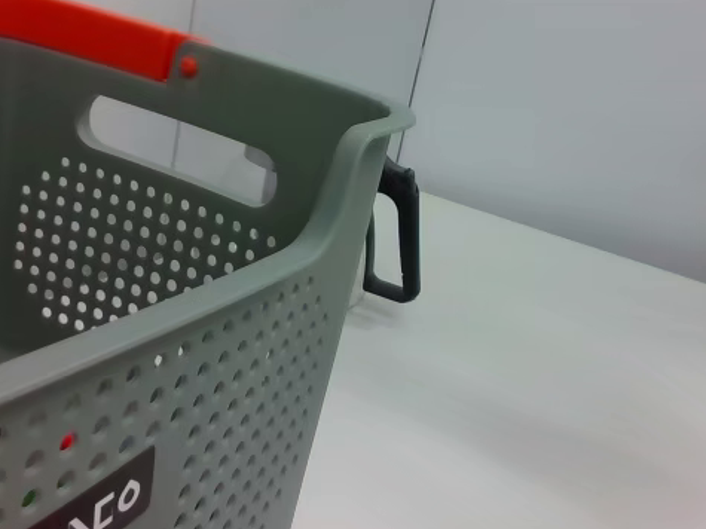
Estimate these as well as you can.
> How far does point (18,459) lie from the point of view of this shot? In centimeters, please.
approximately 19.7cm
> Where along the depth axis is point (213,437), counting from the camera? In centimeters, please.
approximately 27.5cm
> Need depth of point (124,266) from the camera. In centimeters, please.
approximately 44.2cm
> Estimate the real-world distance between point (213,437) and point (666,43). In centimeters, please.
approximately 74.1cm
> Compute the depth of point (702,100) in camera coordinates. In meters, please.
approximately 0.879m
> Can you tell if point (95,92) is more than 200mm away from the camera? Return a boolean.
true
